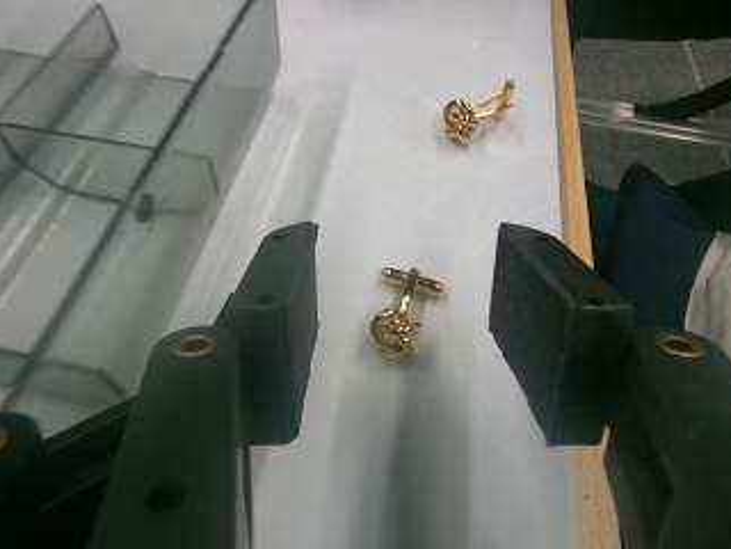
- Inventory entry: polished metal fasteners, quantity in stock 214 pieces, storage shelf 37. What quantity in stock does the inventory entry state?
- The inventory entry states a quantity of 214 pieces in stock.
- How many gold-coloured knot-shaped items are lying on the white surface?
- There are two gold-coloured knot-shaped items on the white surface.
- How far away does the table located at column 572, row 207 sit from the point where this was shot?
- 15.8cm
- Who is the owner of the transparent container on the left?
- The photo does not reveal who owns the container.
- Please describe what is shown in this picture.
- The picture shows small gold-coloured, knot-shaped pieces resembling cufflinks on a white surface with a wooden edge, viewed between dark gripper jaws, with a transparent divided container to the left.
